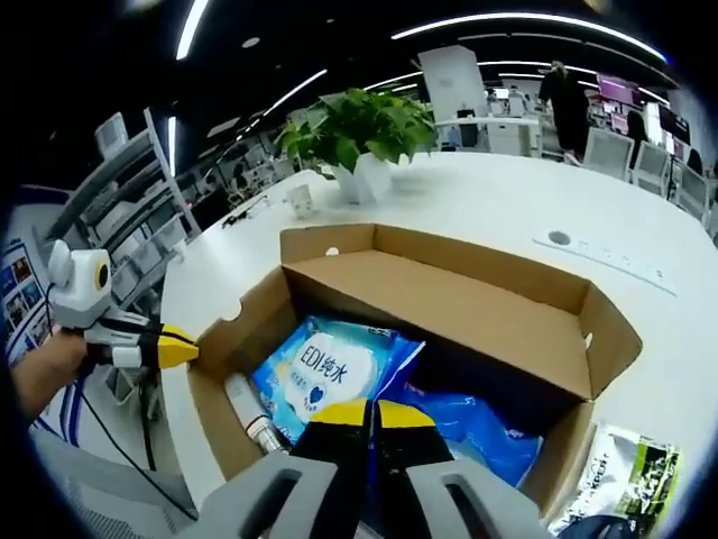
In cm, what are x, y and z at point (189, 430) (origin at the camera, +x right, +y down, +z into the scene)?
(-24.2, 19.0, 20.4)

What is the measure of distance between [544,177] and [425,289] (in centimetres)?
59.0

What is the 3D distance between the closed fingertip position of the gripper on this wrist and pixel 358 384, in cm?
2.5

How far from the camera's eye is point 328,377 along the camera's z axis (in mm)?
159

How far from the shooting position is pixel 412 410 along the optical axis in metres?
0.089

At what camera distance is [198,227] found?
1.518 metres

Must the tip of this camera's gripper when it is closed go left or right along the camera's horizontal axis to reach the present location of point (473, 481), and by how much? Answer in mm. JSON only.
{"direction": "right", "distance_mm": 17}

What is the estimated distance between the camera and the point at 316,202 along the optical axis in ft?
2.357

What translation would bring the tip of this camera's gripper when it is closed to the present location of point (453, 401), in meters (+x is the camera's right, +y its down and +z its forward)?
(0.040, 0.014, 0.000)

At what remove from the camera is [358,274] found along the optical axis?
8.99 inches

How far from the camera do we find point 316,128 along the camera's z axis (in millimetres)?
368

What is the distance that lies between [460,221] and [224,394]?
43.6cm

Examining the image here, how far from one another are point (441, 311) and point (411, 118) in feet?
1.675

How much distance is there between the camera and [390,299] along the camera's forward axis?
0.175 m

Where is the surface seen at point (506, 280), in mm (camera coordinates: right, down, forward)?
(148, -9, 229)

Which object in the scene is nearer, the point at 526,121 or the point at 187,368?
the point at 187,368

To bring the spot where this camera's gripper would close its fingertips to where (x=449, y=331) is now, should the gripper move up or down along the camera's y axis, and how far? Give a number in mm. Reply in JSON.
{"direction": "up", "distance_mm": 30}

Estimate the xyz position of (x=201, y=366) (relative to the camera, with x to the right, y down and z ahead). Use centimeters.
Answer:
(-17.9, 8.3, 19.6)

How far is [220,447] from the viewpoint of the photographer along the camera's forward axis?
11.3 centimetres

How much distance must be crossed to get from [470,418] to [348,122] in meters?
0.526

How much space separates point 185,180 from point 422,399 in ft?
21.550

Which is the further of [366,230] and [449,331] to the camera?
[366,230]

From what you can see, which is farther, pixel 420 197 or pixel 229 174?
pixel 229 174

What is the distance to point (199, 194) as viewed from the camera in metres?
4.349

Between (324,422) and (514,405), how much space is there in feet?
0.353

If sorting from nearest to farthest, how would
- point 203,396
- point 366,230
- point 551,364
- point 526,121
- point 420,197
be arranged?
point 551,364 → point 203,396 → point 366,230 → point 420,197 → point 526,121

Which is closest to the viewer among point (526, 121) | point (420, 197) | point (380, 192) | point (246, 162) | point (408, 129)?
point (408, 129)
